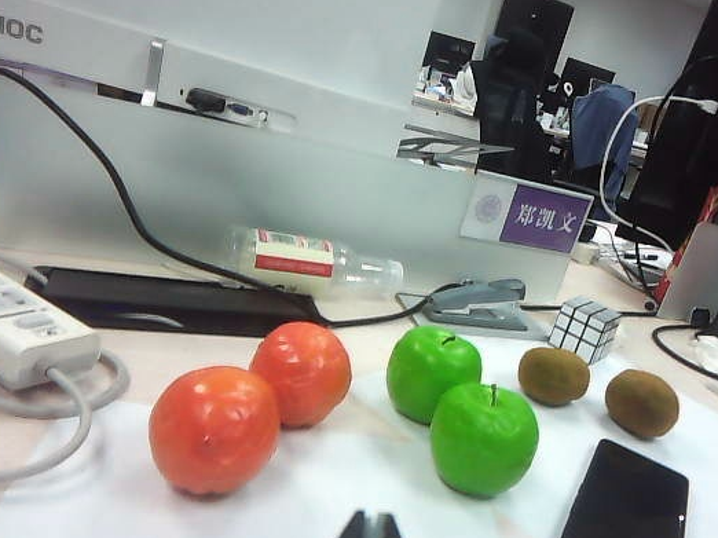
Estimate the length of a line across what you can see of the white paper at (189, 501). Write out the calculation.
Physical size ≈ 29.2 cm
Opposite edges: (0, 501), (479, 501)
Size in the image = 479 - 0 = 479 px
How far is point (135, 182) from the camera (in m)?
0.625
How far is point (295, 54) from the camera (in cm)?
77.8
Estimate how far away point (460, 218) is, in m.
0.778
